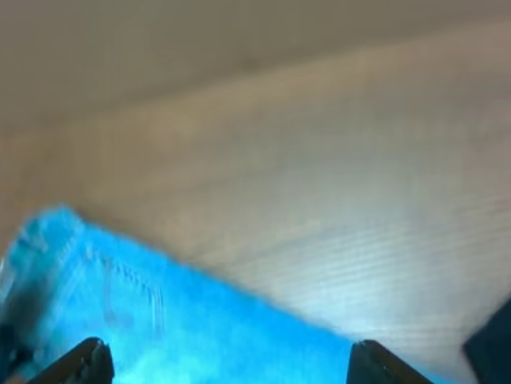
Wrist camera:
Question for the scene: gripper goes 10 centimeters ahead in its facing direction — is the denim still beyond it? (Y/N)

Y

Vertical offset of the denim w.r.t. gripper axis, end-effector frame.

Down by 32.2 centimeters

